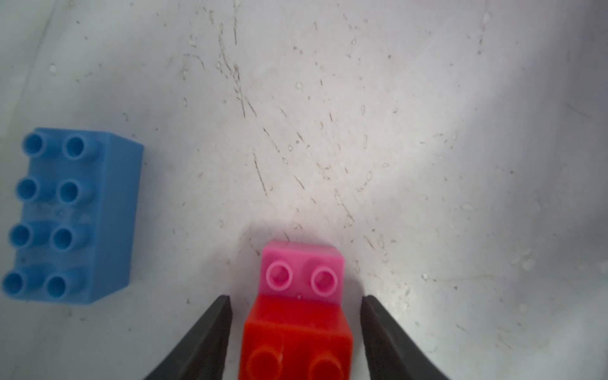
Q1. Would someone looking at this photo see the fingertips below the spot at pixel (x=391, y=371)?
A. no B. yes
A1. A

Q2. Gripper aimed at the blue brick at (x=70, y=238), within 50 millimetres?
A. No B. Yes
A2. A

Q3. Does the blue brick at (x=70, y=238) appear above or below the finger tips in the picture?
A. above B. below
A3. A

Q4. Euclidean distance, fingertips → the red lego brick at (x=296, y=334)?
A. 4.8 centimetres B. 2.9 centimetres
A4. B

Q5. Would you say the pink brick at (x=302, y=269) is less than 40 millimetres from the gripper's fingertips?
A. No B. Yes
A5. B

